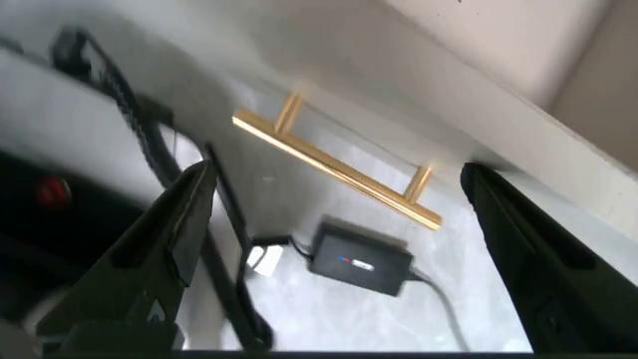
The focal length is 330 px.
**Question:** What depth would a depth sensor at the camera report for point (47, 152)? In metres, please.
**Answer:** 0.365 metres

**Question:** the camera and point (82, 111) less than 0.24 metres apart? True or false?
**Answer:** false

**Question:** Determine the distance from point (333, 290) to point (34, 39). In metres, please.
**Answer:** 0.723 metres

**Question:** how far is point (16, 303) from point (368, 271) in real life
In metres, please.
**Answer:** 0.550 metres

**Question:** I want to know how far point (362, 255) is from the camera. In metres, please.
**Answer:** 0.664 metres

**Question:** Range to point (333, 290)? In metres, please.
**Answer:** 0.709 metres

